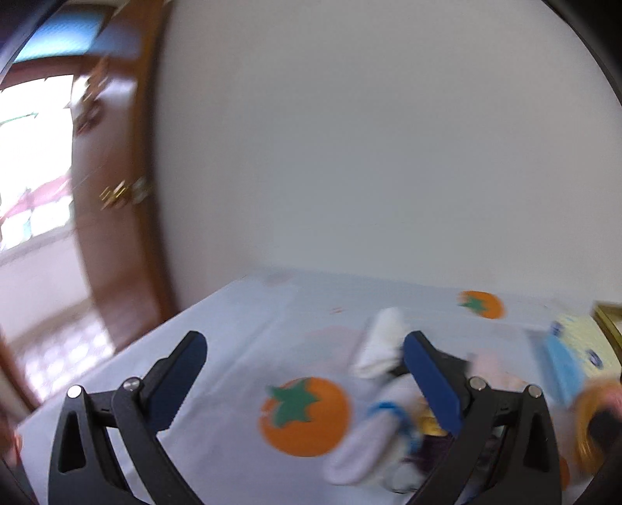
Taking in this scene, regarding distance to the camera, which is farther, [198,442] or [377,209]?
[377,209]

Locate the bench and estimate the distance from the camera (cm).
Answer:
[248, 322], 31.9 cm

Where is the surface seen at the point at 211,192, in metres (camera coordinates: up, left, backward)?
(0.175, 0.224, -0.523)

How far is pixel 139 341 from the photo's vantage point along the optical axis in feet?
0.86

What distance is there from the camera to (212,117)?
17.68 inches

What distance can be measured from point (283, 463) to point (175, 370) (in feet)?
0.42

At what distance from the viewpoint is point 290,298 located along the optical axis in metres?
0.38

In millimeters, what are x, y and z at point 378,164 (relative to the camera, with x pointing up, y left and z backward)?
(168, -123, -359)

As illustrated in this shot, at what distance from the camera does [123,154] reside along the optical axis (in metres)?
0.43

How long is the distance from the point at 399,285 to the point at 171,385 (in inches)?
16.02

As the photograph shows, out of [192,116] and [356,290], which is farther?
[192,116]

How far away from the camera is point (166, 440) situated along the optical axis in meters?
0.14

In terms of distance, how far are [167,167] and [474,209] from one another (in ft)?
2.43

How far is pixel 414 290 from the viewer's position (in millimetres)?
386

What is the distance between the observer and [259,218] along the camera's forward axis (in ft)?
1.62

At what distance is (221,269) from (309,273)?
254 mm

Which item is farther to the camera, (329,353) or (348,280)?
(348,280)

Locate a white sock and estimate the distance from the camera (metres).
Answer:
(379, 342), 0.226 metres

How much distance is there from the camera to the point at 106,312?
785 mm
